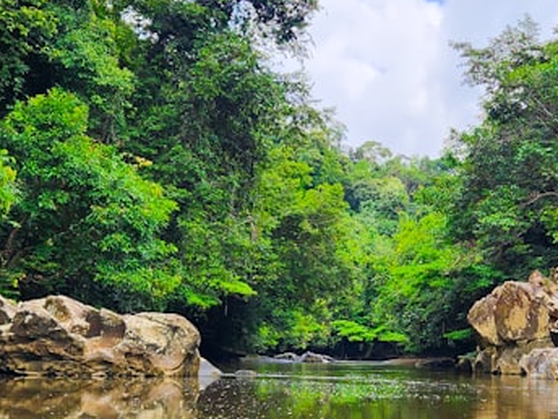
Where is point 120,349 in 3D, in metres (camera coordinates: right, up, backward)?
(-2.87, -2.64, -13.74)

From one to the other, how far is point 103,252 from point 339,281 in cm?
876

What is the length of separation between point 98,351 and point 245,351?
12.0 metres

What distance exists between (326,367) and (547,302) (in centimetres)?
1070

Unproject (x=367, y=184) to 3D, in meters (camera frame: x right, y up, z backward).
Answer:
(6.14, 1.61, -48.61)

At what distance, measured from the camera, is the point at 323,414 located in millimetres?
8749

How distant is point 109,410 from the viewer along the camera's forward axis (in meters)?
8.73

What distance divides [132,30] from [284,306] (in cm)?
929

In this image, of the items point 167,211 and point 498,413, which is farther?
point 167,211

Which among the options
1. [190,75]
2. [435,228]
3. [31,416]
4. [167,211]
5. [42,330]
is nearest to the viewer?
[31,416]

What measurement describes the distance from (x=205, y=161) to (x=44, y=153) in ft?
18.1

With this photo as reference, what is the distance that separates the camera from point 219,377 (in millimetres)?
15544

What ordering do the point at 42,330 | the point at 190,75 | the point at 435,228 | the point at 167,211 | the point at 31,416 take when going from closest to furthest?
the point at 31,416 < the point at 42,330 < the point at 167,211 < the point at 190,75 < the point at 435,228

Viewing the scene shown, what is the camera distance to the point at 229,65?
20.0 m

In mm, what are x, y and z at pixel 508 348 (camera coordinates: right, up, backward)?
(5761, -3467, -17381)

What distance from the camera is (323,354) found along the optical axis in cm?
3701

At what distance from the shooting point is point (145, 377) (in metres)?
13.7

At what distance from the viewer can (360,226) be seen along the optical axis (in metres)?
40.5

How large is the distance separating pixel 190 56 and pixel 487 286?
1113 centimetres

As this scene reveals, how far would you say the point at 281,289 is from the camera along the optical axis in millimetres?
22561

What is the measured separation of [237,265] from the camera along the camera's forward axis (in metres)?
20.2

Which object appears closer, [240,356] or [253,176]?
[253,176]

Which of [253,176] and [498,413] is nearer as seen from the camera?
[498,413]
